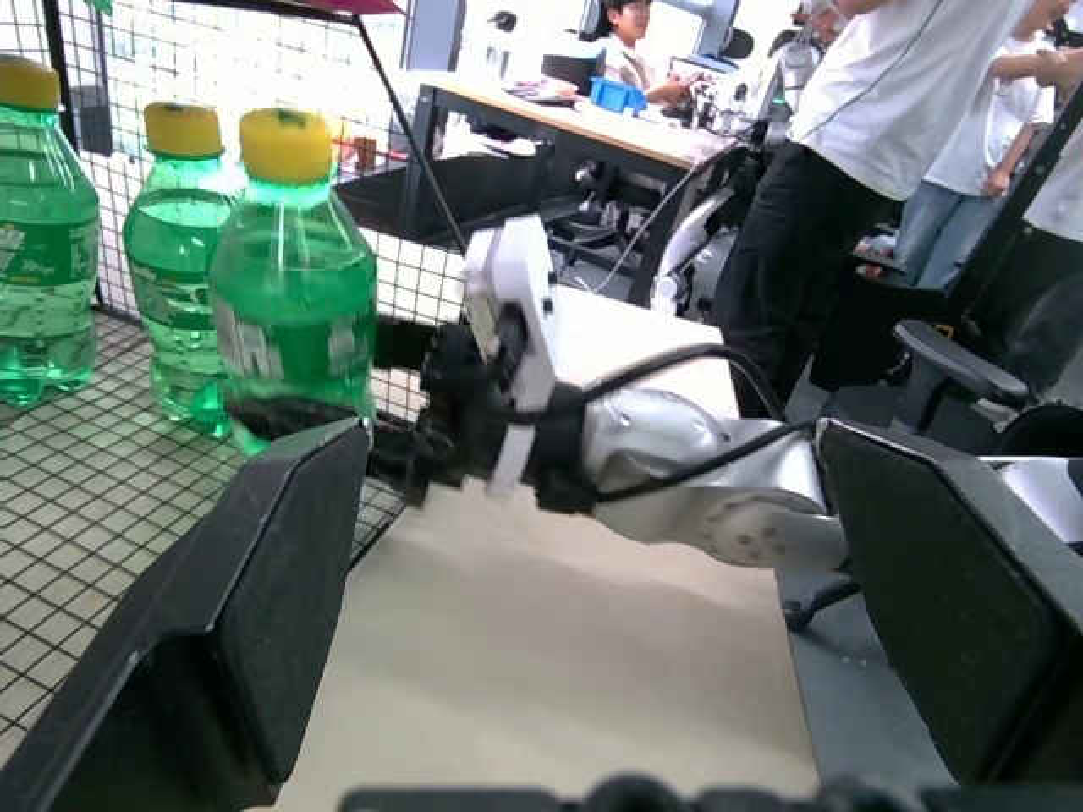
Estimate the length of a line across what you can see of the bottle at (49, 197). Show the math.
Actual span ≈ 15.3 cm
Edge pixels: (49, 68), (49, 384)
Apparent span = 384 − 68 = 316 px
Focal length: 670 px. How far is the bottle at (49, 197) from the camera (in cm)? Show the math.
Distance = focal length × actual span ÷ apparent span = 670 × 15.3 ÷ 316 = 32.4 cm
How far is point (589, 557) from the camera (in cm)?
34.7
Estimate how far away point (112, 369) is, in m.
0.391
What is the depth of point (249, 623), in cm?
6.3
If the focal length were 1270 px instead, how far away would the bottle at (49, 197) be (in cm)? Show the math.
Distance = focal length × actual span ÷ apparent span = 1270 × 15.3 ÷ 316 = 61.5 cm
